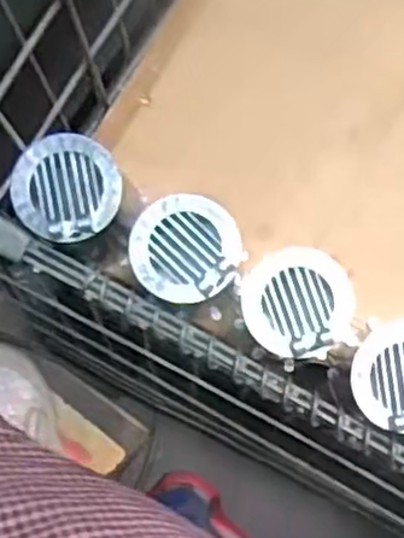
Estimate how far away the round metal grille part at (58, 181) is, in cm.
60.9
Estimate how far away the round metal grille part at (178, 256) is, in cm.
61.0
